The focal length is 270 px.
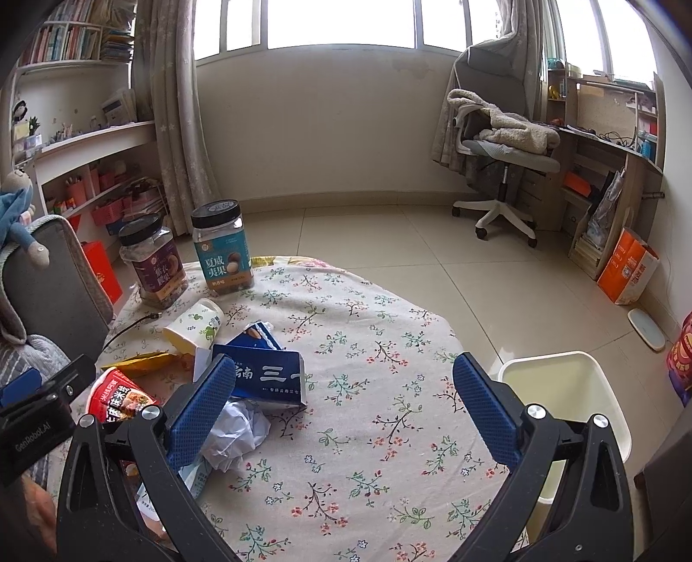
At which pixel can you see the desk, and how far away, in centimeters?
(368, 302), 47.0 centimeters

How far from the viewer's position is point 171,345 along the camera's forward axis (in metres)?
0.367

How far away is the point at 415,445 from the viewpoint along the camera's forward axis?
9.64 inches

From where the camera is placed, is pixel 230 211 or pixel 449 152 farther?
pixel 449 152

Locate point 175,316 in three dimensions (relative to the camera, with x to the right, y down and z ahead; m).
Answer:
(-0.313, 0.062, 0.416)

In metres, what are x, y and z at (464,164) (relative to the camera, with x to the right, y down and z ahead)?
(0.755, -0.756, 1.461)

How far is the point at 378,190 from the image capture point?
1.627 metres

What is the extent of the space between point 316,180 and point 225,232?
4.168 feet

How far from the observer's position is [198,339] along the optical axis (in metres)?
0.328

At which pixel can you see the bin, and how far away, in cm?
(562,389), 32.9 cm

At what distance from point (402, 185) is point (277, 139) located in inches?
33.04

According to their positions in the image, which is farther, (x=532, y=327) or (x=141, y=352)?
(x=532, y=327)

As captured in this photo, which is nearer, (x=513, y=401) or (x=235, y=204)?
(x=513, y=401)

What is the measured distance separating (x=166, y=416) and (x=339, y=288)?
43.8 centimetres

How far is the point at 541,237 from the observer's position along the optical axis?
131.8 centimetres

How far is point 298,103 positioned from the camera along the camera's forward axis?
126.4cm

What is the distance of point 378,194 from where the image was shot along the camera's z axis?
1637mm

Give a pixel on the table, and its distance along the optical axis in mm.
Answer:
[389, 346], 370 mm

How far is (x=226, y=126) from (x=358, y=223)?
38.89 inches

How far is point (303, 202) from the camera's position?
163.3cm
